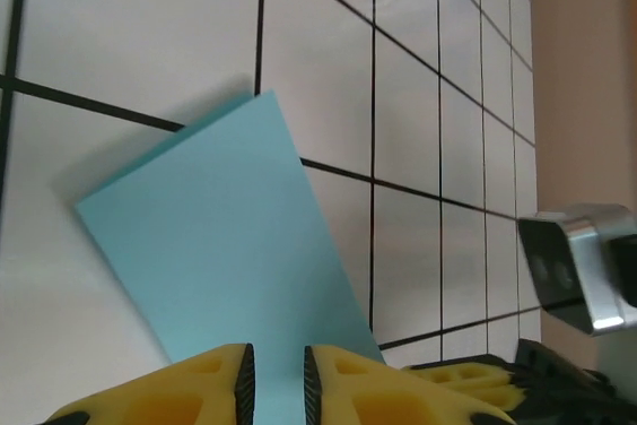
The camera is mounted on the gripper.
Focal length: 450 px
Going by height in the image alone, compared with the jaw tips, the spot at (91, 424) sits lower.
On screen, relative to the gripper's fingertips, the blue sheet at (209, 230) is higher.
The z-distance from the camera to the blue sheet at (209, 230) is 6.8 inches.
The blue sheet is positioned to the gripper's left.
